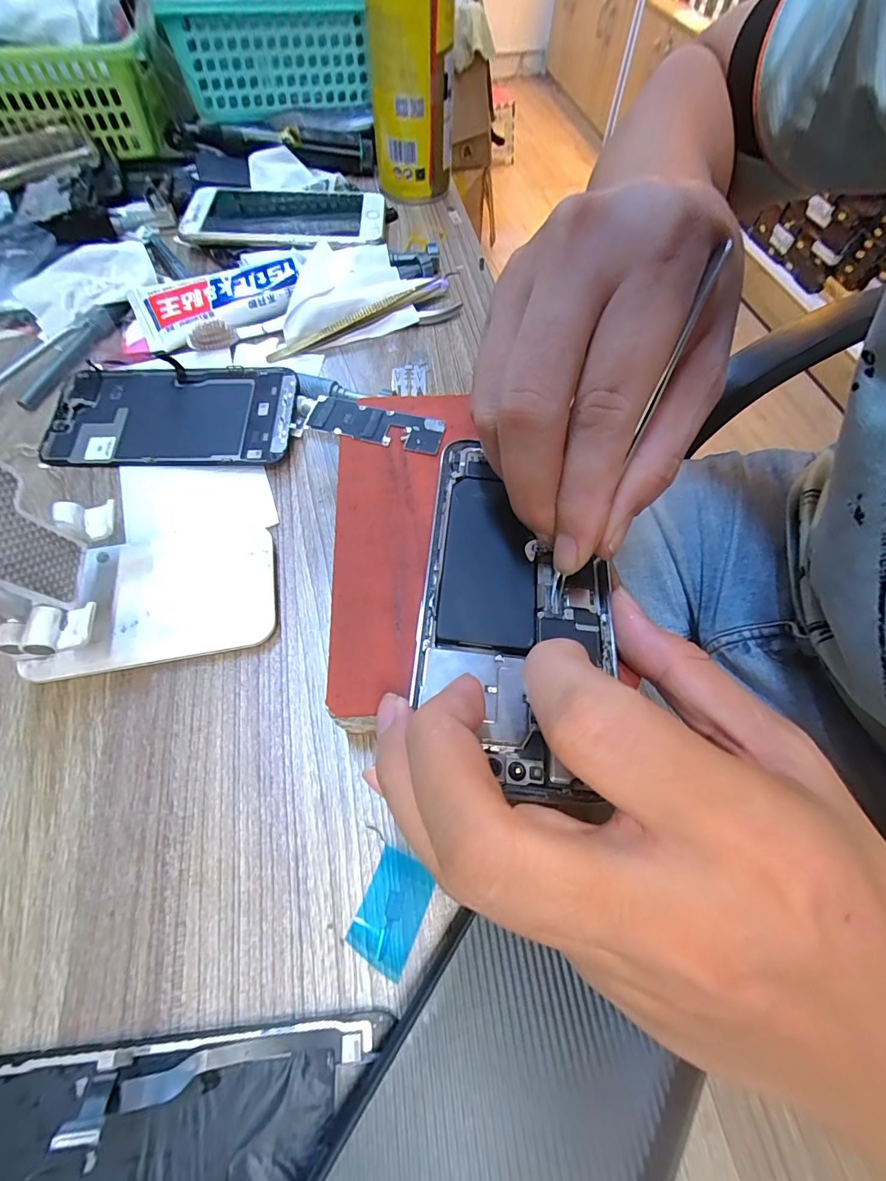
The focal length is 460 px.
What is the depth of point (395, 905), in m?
0.162
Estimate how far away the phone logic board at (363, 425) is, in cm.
22.2
